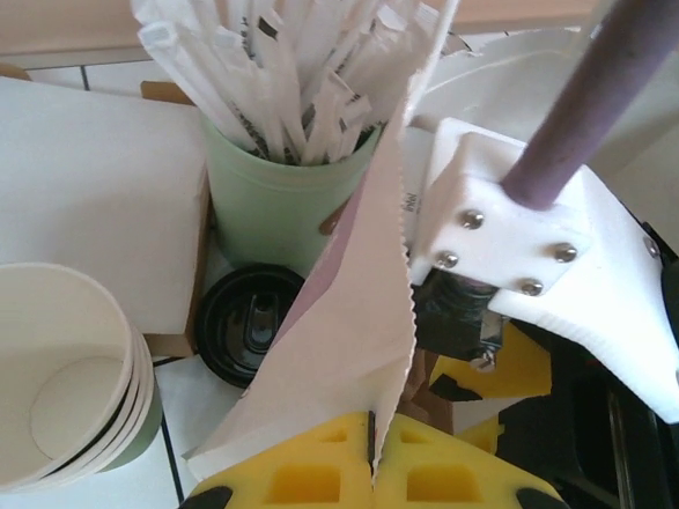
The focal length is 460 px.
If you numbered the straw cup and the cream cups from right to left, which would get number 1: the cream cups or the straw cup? the straw cup
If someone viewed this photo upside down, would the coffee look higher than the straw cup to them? yes
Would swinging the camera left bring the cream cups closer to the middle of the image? yes
